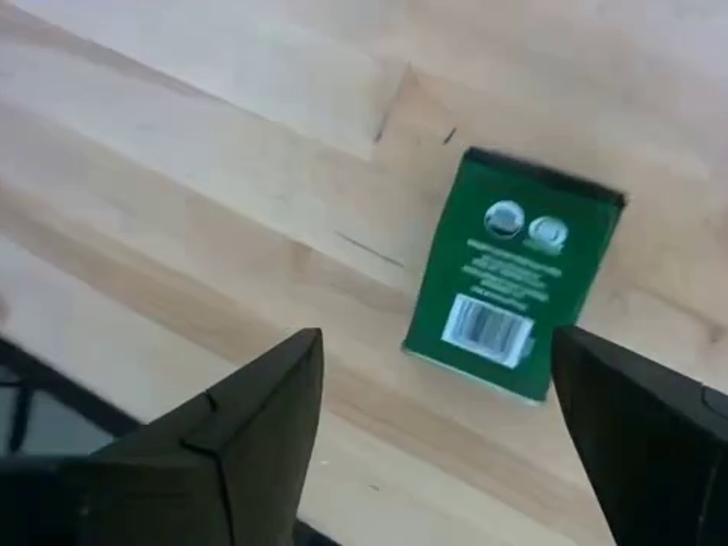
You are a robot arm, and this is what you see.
**If you stretched a string from the spot at <184, 299> straight to the green spice tin @ <514, 276>, how long would it be? Use a full sentence.**
The distance of the spot at <184, 299> from the green spice tin @ <514, 276> is about 17.3 cm.

**How far into the scene is the spot at <76, 370>, counting from the camera? Use a full sentence.**
The estimated depth of the spot at <76, 370> from the camera is 30.2 cm.

**Say which is nearer to the lens: the green spice tin @ <514, 276> or the spot at <393, 464>. Use a full sentence.**
When the green spice tin @ <514, 276> and the spot at <393, 464> are compared by distance to the camera, the closer is the green spice tin @ <514, 276>.

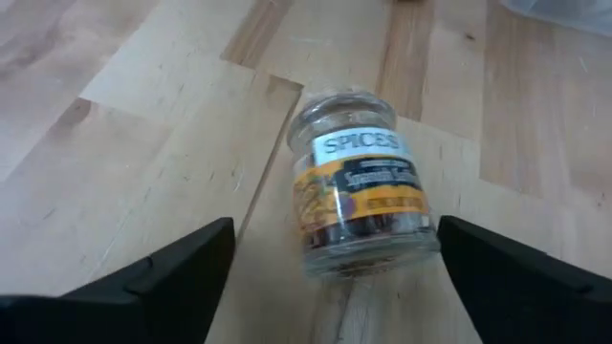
**If you stretched a string from the spot at <339, 238> straight to the spot at <518, 141>, how long would it be? Use a full sentence.**
The distance of the spot at <339, 238> from the spot at <518, 141> is about 12.1 cm.

**How far into the scene is the spot at <349, 67>, counting from the camera? Use a full sentence.**
The estimated depth of the spot at <349, 67> from the camera is 15.6 cm.

**Say which is nearer to the lens: the spot at <339, 238> or the spot at <518, 141>. Use a full sentence.**
When the spot at <339, 238> and the spot at <518, 141> are compared by distance to the camera, the closer is the spot at <339, 238>.

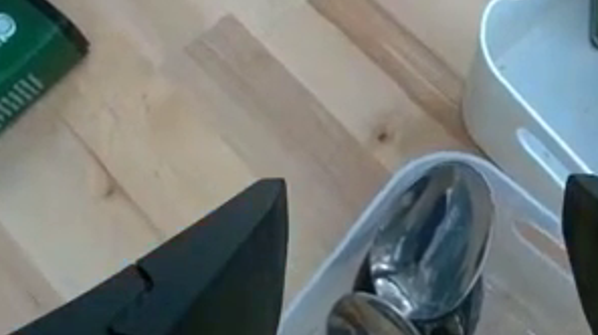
**If you stretched a string from the spot at <594, 65> straight to the spot at <108, 75>, how long would it be? Use a full sentence.**
The distance of the spot at <594, 65> from the spot at <108, 75> is about 22.6 cm.

**How far into the scene is the spot at <594, 65>, counting from the camera? Use a full sentence.**
The estimated depth of the spot at <594, 65> from the camera is 29.3 cm.

